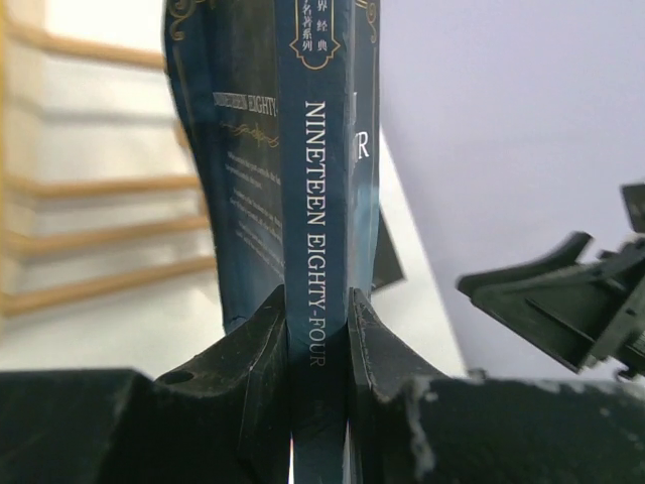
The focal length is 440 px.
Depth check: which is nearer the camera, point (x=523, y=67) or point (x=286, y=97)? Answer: point (x=286, y=97)
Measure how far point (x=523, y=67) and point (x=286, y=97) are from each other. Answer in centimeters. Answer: about 72.3 cm
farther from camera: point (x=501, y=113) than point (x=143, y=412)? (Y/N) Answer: Y
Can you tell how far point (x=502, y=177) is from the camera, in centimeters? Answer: about 74.3 cm
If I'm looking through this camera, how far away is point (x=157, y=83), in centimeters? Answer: about 52.4 cm
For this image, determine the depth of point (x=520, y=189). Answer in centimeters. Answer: about 72.7 cm
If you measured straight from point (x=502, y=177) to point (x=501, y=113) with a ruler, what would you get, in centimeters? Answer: about 10.8 cm
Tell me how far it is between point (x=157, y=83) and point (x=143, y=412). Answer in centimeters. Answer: about 55.8 cm
